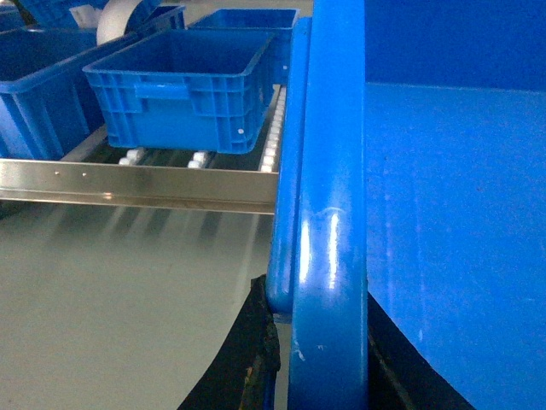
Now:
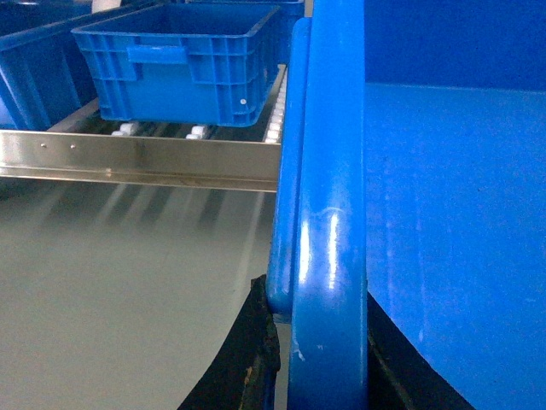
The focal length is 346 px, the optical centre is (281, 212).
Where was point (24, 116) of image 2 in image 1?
[39, 147]
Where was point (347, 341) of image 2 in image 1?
on the gripper
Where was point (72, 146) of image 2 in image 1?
[84, 174]
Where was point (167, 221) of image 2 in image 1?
[168, 237]
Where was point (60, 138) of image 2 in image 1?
[72, 167]
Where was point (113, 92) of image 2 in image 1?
[121, 123]
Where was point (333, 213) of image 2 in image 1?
moved
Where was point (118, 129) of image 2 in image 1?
[124, 155]
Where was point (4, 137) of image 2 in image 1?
[21, 166]
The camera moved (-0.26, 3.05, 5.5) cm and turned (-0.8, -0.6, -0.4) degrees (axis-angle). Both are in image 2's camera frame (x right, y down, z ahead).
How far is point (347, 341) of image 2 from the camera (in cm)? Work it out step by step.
In image 1: it moves with the camera, so can't triangulate
Depth ≈ 6.5 cm
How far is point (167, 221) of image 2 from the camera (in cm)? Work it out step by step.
In image 1: (168, 237)
Lens distortion: small
Without the rotation = (168, 237) rotated by (0.8, 0.6, 0.4) degrees = (172, 231)
Disparity in y = 231 − 221 = 10 px
Pixels from centre = 231 − 212 = 19 px
Depth = (focal length × move down − pixels from centre × move ahead) ÷ disparity = (346 × 3.05 − 19 × 5.5) ÷ 10 = (1055.3 − 104.5) ÷ 10 = 950.8 ÷ 10 = 95.1 cm
